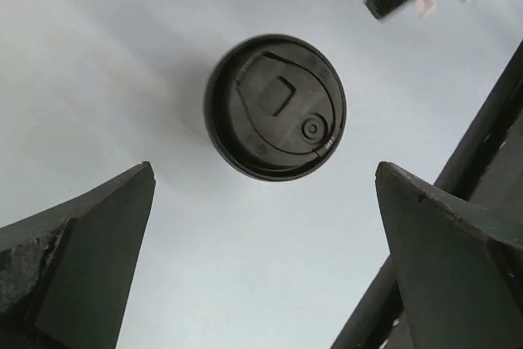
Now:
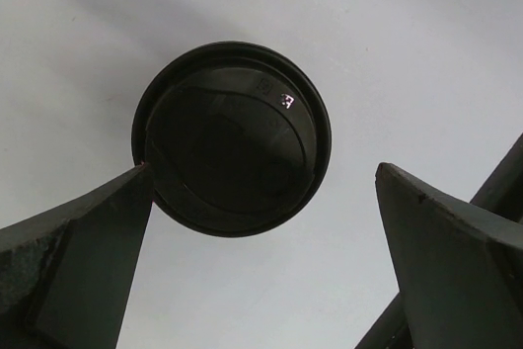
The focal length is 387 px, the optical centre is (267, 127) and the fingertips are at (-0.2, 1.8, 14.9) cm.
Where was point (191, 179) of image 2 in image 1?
[256, 121]
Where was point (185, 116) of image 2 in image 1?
[257, 73]
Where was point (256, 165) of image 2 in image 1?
[301, 118]
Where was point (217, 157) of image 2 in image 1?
[276, 107]
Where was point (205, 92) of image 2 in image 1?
[273, 58]
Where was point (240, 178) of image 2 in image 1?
[290, 126]
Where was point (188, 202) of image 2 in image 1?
[251, 140]
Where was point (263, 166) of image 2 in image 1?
[307, 119]
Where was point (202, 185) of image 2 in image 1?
[263, 127]
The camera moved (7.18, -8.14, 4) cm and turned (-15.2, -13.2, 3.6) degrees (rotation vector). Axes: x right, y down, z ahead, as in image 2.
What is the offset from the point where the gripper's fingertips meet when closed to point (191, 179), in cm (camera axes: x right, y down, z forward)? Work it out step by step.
Match in image 1: (256, 121)
Lens distortion: small
With the camera's turn undone = (256, 121) rotated by (15.2, 13.2, -3.6) degrees = (344, 12)
Disparity in y = 12 - 179 = -167 px
Pixels from centre = 12 - 127 = -115 px
Depth = (focal length * move down - pixels from centre * move ahead) / disparity = (387 * (-8.14) - (-115) * 4) / (-167) = (-3150.18 - (-460)) / (-167) = -2690.18 / (-167) = 16.1 cm
Right of the camera = (x - centre x) * depth / focal length = (191 - 267) * 16.1 / 387 = -3.2 cm
Down from the camera = (y - centre y) * depth / focal length = (179 - 127) * 16.1 / 387 = 2.2 cm
Offset = (right, down, depth) - fingertips = (-3.2, 2.2, 16.1) - (-0.2, 1.8, 14.9) = (-3.0, 0.4, 1.2) cm
Would the fingertips close on that exact spot? maybe
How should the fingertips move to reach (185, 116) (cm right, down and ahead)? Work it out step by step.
Match in image 1: (257, 73)
Lens distortion: small
With the camera's turn undone = (257, 73) rotated by (15.2, 13.2, -3.6) degrees = (343, -43)
Disparity in y = -43 - 116 = -159 px
Pixels from centre = -43 - 127 = -170 px
Depth = (focal length * move down - pixels from centre * move ahead) / disparity = (387 * (-8.14) - (-170) * 4) / (-159) = (-3150.18 - (-680)) / (-159) = -2470.18 / (-159) = 15.5 cm
Right of the camera = (x - centre x) * depth / focal length = (185 - 267) * 15.5 / 387 = -3.3 cm
Down from the camera = (y - centre y) * depth / focal length = (116 - 127) * 15.5 / 387 = -0.4 cm
Offset = (right, down, depth) - fingertips = (-3.3, -0.4, 15.5) - (-0.2, 1.8, 14.9) = (-3.1, -2.2, 0.6) cm
Would the fingertips close on that exact spot? no
